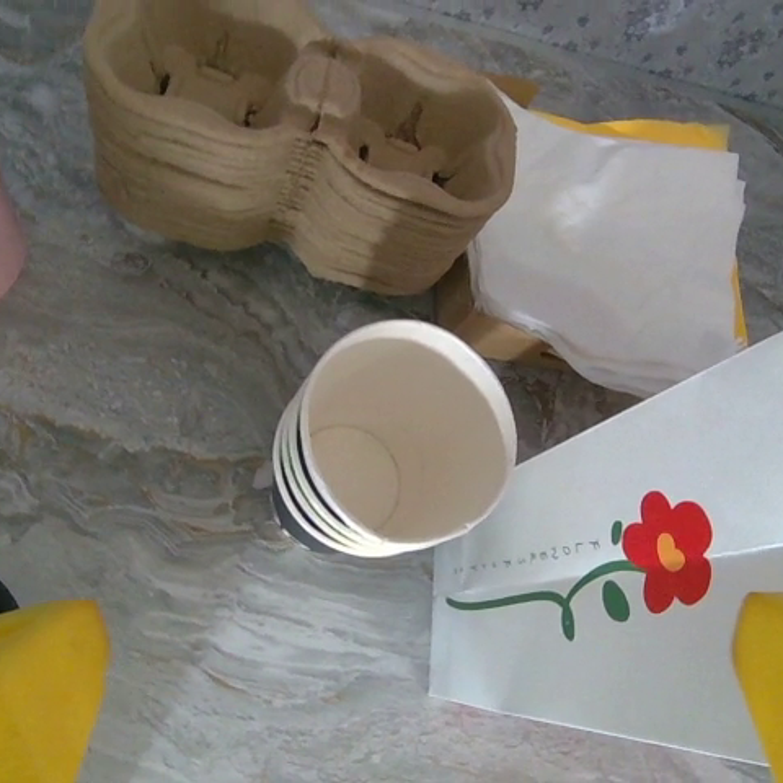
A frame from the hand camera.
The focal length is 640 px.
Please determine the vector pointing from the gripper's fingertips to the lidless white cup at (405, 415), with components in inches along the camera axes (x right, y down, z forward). (-0.1, -0.9, 8.9)
